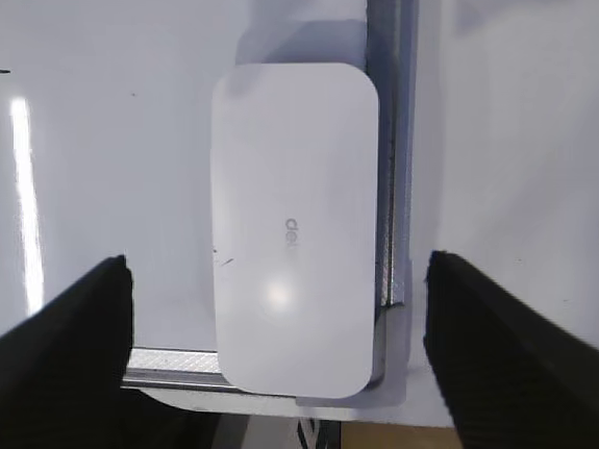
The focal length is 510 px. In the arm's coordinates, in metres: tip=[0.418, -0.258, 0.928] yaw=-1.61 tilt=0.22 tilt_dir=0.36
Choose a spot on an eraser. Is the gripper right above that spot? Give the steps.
Eraser: pixel (295, 231)
Spot straight below the gripper: (289, 212)
Offset right in the image ≈ 0.002 m
Offset up in the image ≈ -0.007 m
Image right, in the arm's axes = (cos(yaw), sin(yaw)) = (cos(-1.61), sin(-1.61)) = (-0.039, -0.999)
Image up, in the arm's axes = (-sin(yaw), cos(yaw)) = (0.999, -0.039)
Move = offset right · image right + offset up · image up = 0.002 · (-0.039, -0.999) + (-0.007) · (0.999, -0.039) = (-0.007, -0.002) m
Target = tip + move = (0.418, -0.258) + (-0.007, -0.002) = (0.411, -0.260) m
Length of the move = √((-0.007)² + (-0.002)²) = 0.007 m
Lined up (within 0.02 m)? 0.007 < 0.02, so yes
